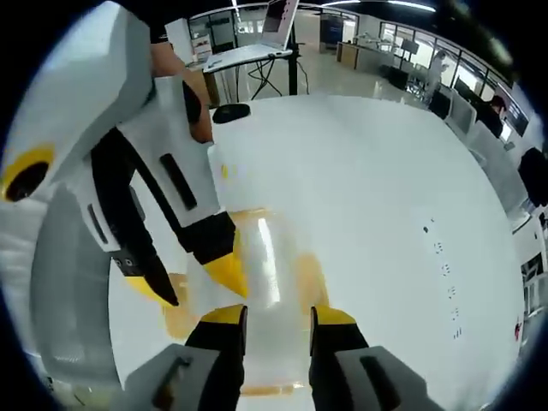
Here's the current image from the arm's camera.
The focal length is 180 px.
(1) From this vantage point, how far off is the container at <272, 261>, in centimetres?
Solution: 23 cm
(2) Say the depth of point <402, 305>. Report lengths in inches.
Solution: 7 in
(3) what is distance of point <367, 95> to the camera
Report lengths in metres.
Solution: 2.12 m
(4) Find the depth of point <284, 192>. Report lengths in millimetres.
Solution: 285 mm
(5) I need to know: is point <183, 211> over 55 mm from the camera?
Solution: yes
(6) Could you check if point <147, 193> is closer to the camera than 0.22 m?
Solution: no
